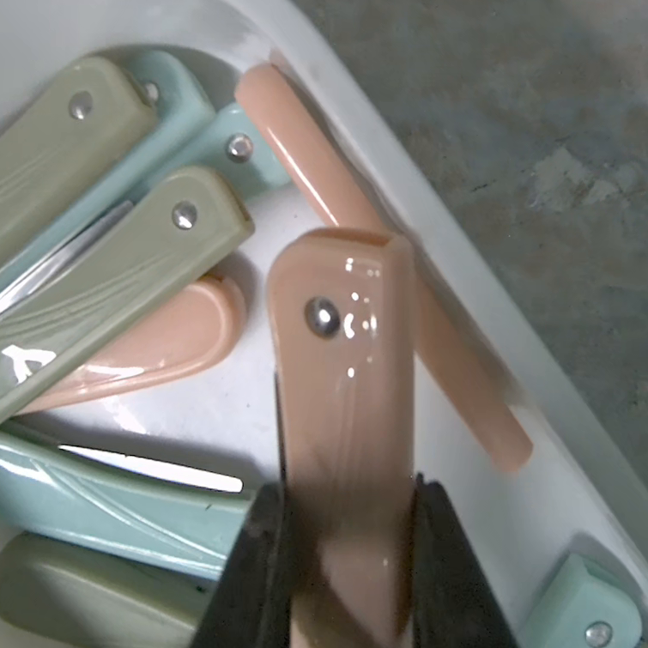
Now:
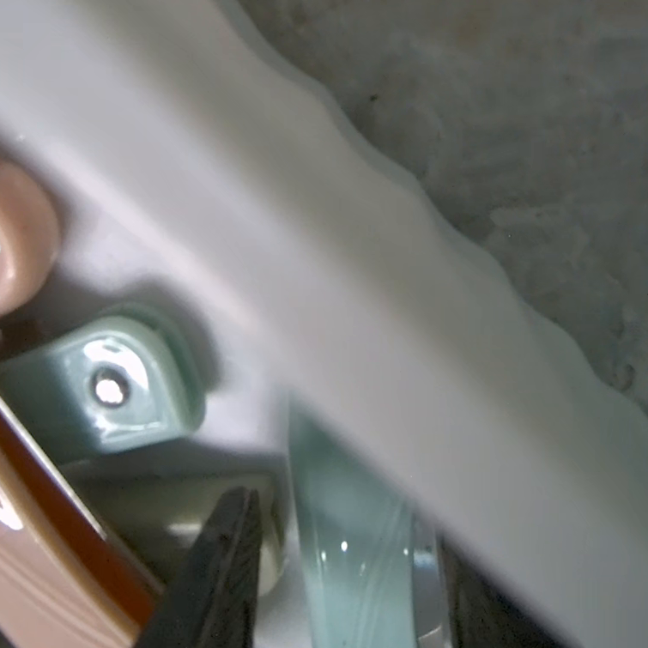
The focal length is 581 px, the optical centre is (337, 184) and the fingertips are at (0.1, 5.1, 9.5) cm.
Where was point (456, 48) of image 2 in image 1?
[526, 275]
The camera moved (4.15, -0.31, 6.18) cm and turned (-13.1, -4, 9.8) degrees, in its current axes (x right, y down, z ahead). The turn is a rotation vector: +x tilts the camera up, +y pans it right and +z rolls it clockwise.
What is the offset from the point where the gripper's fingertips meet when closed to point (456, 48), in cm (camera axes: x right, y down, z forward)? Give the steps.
Match in image 1: (526, 275)
Lens distortion: small
With the camera's turn undone = (526, 275) rotated by (13.1, 4, -9.8) degrees = (573, 105)
Disparity in x = 573 - 456 = 117 px
Pixels from centre = 573 - 337 = 236 px
Depth = (focal length * move right - pixels from centre * move ahead) / disparity = (581 * 4.15 - 236 * 6.18) / 117 = (2411.15 - 1458.48) / 117 = 952.67 / 117 = 8.1 cm
Right of the camera = (x - centre x) * depth / focal length = (456 - 337) * 8.1 / 581 = 1.7 cm
Down from the camera = (y - centre y) * depth / focal length = (48 - 184) * 8.1 / 581 = -1.9 cm
Offset = (right, down, depth) - fingertips = (1.7, -1.9, 8.1) - (0.1, 5.1, 9.5) = (1.6, -7.0, -1.4) cm
Between the fingers? no
